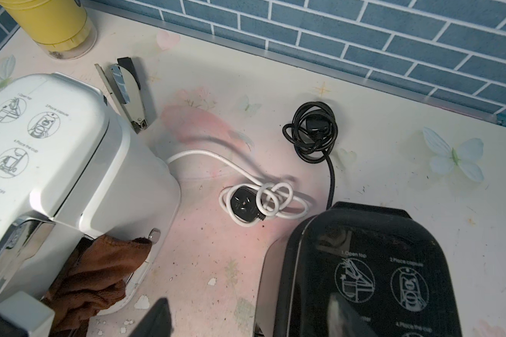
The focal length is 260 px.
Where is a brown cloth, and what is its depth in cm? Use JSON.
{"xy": [88, 287], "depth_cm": 24.9}
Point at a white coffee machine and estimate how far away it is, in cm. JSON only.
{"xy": [45, 174], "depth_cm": 18.8}
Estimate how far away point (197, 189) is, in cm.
42.9
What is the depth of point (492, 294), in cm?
37.6
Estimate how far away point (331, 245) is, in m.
0.17
